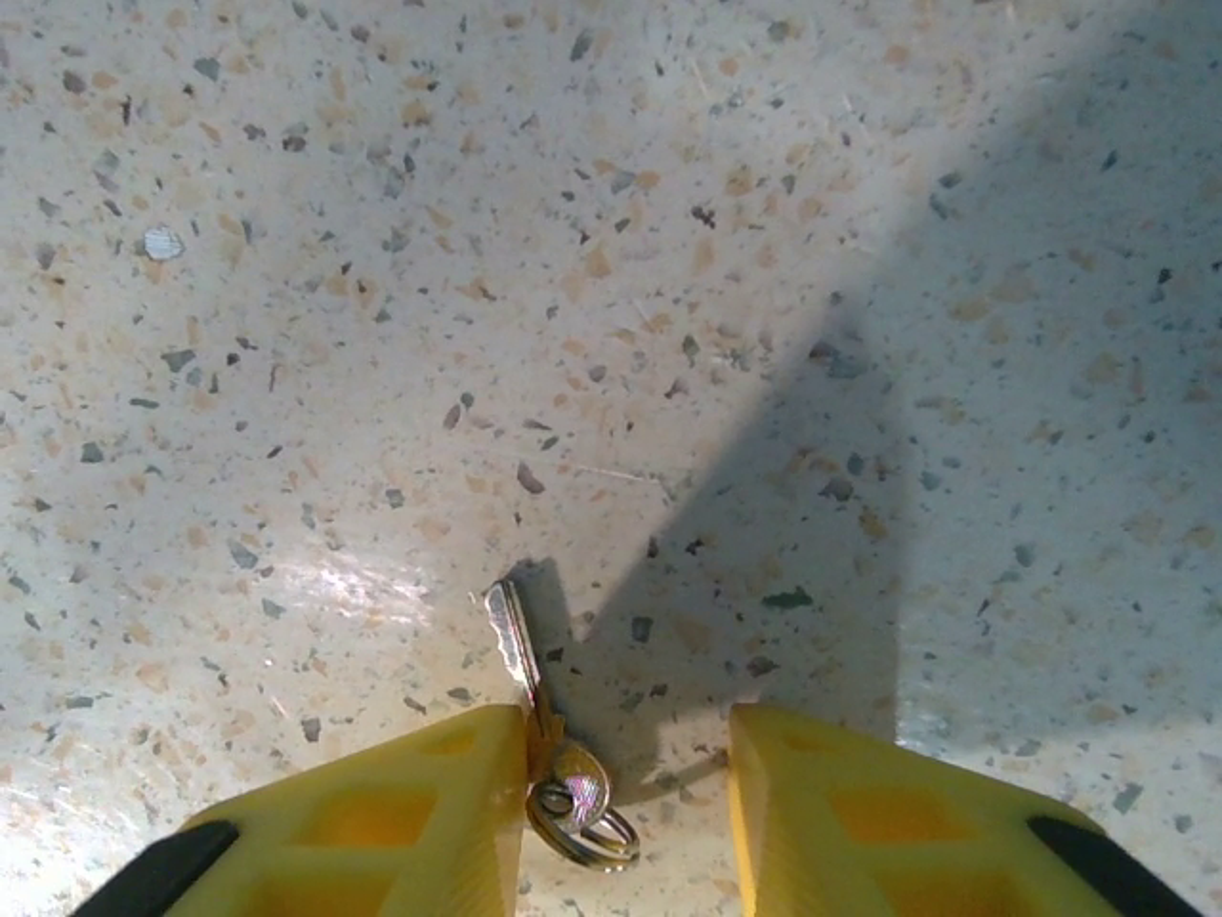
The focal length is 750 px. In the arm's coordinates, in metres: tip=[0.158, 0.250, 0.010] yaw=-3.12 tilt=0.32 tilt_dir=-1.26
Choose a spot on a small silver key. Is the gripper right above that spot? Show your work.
Small silver key: pixel (510, 646)
Spot straight below the gripper: (626, 735)
Gap right in the image ≈ -0.014 m
Gap up in the image ≈ 0.011 m
Image right, in the arm's axes = (cos(yaw), sin(yaw)) = (cos(-3.12), sin(-3.12)) = (-1.000, -0.022)
Image up, in the arm's axes = (-sin(yaw), cos(yaw)) = (0.022, -1.000)
Move = gap right × image right + gap up × image up = -0.014 × (-1.000, -0.022) + 0.011 × (0.022, -1.000) = (0.014, -0.011) m
Goal = tip + move = (0.158, 0.250) + (0.014, -0.011) = (0.172, 0.239) m
Length of the move = √(0.014² + (-0.011)²) = 0.018 m
Lined up (within 0.02 m)? 0.018 < 0.02, so yes
